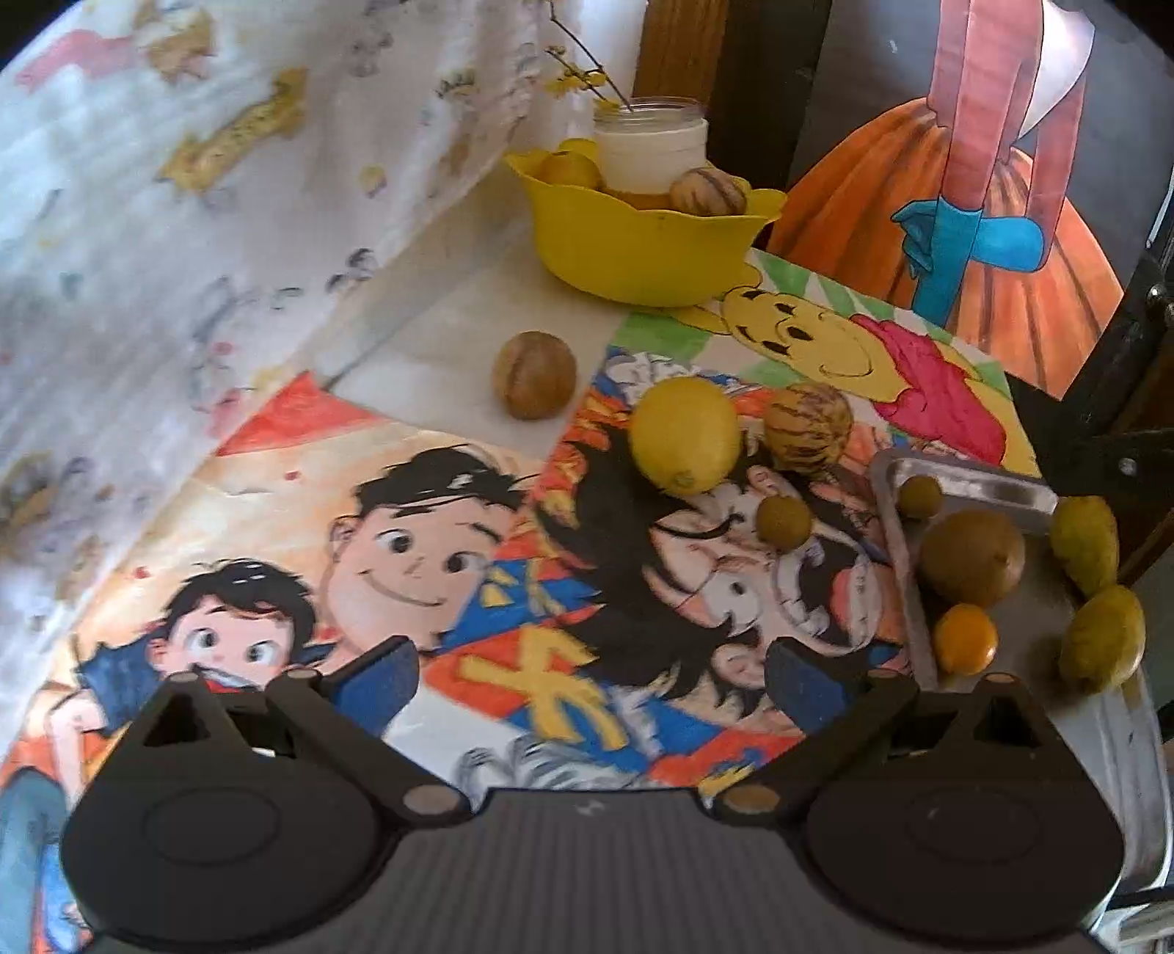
Q1. If someone looks at a mirrored copy of this photo, which side, left or right, should they search for the patterned white cloth near column 210, row 166?
1: left 2: right
A1. 2

Q2. If the photo were read like a map with north at the top, which of the yellow lemon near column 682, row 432 or the white jar would be further south?
1: the white jar 2: the yellow lemon
A2. 2

